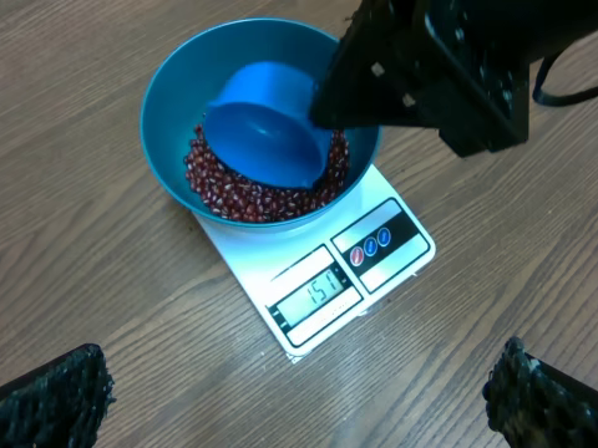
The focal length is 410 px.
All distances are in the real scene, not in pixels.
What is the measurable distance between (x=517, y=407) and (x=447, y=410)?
0.25 m

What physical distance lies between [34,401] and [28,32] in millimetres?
494

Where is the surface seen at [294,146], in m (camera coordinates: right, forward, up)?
(-0.003, 0.271, 0.052)

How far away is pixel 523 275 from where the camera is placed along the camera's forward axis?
345 mm

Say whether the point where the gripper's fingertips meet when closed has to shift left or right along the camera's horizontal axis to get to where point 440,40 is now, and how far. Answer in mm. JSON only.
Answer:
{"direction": "right", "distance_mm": 43}

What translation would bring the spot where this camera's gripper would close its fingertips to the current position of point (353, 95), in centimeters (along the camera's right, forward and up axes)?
(2.7, 11.2, 10.0)

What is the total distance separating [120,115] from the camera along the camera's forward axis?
0.40 m

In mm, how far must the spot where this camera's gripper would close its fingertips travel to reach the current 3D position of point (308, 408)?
239

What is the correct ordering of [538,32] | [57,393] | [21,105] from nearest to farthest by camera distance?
1. [57,393]
2. [538,32]
3. [21,105]

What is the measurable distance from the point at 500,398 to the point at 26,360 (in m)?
0.35

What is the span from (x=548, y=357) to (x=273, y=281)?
0.23 meters

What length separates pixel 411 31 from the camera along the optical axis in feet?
0.41

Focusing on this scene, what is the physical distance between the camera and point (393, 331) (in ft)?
1.08

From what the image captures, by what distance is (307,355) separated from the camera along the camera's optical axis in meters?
0.32

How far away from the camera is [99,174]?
0.38 meters

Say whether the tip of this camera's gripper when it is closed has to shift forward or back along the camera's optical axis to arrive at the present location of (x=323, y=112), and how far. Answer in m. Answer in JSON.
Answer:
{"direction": "forward", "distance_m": 0.124}

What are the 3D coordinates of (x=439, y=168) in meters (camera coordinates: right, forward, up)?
(0.133, 0.380, 0.052)

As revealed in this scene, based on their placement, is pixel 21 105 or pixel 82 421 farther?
pixel 21 105

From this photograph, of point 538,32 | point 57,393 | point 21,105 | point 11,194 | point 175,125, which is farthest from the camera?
point 21,105

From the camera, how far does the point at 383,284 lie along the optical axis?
328 mm

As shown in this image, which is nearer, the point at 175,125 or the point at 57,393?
the point at 57,393

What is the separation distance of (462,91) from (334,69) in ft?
0.23

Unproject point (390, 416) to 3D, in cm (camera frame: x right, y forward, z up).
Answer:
(7.0, 30.7, -14.8)

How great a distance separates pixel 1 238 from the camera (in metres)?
0.35

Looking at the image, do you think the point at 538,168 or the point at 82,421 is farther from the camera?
the point at 538,168

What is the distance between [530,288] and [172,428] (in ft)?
1.02

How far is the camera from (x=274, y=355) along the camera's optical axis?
0.32 meters
